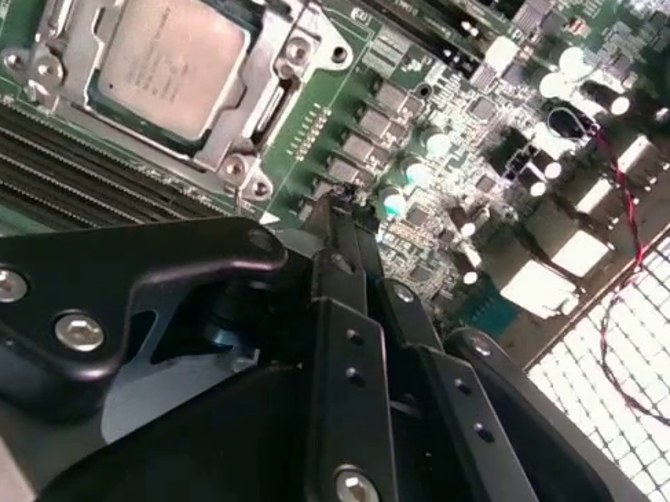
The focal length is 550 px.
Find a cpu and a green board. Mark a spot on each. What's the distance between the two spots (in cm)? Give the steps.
Cpu: at (167, 55), depth ~ 17.4 cm
Green board: at (438, 138), depth ~ 18.8 cm
Offset in the image plane ~ 9.4 cm
Depth offset = 18.8 - 17.4 = 1.4 cm
Distance = sqrt(offset in the image plane**2 + depth offset**2) = sqrt(9.4**2 + 1.4**2) = 9.5 cm
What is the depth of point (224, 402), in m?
0.077
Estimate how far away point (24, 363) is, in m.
0.066
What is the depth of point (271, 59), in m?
0.175
